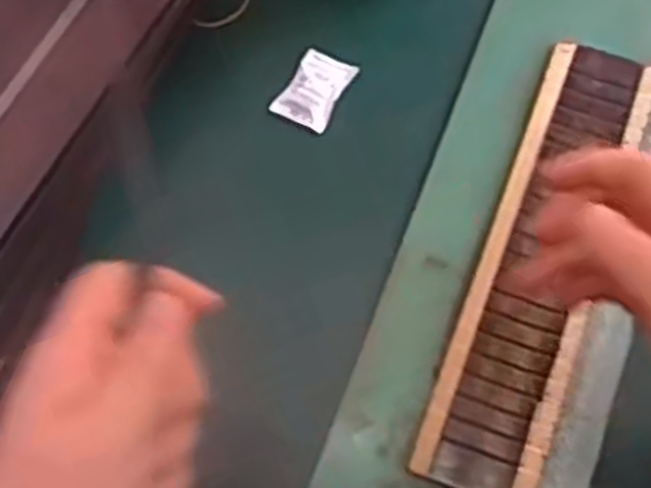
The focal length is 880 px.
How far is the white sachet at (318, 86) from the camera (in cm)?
52.6
